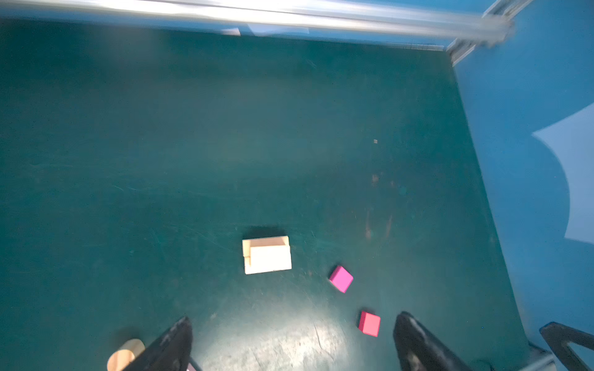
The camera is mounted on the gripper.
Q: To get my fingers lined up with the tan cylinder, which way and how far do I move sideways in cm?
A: 20.6 cm to the left.
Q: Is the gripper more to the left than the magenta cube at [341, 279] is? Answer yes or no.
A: Yes.
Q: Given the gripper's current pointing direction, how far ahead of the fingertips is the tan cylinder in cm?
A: 10.5 cm.
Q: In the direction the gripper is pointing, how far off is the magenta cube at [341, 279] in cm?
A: 20.6 cm.
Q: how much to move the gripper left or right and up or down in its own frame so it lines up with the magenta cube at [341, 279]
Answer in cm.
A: 8.7 cm to the right; 18.1 cm down.
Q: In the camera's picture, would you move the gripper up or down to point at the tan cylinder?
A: Down.
